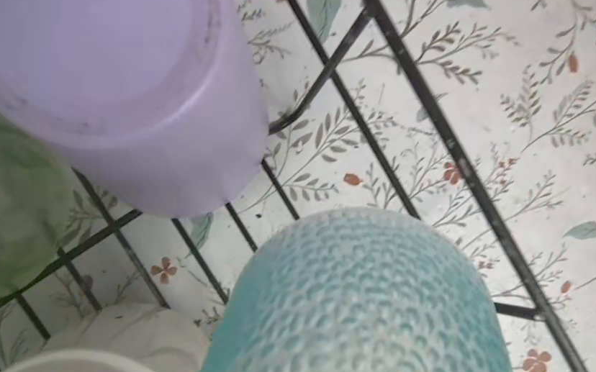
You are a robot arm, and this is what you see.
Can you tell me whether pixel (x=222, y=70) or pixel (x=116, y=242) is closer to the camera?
Pixel (x=222, y=70).

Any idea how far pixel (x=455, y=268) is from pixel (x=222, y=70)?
72 millimeters.

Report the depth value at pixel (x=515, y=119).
287 millimeters.

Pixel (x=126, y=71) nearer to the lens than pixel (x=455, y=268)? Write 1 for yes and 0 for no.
0

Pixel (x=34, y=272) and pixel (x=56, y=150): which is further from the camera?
Pixel (x=34, y=272).

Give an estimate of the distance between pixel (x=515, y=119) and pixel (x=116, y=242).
238 millimeters.

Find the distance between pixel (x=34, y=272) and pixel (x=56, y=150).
137 millimeters.

